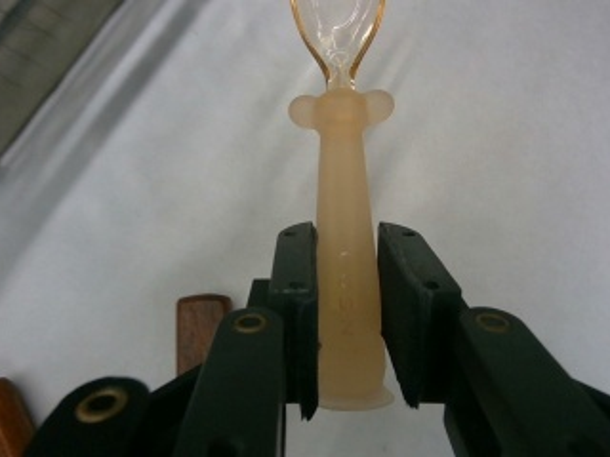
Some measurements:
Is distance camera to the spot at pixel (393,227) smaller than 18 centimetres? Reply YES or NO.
YES
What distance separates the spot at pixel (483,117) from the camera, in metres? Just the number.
0.152
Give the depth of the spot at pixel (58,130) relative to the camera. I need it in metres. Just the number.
0.142
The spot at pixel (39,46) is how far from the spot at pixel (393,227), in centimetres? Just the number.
12.1
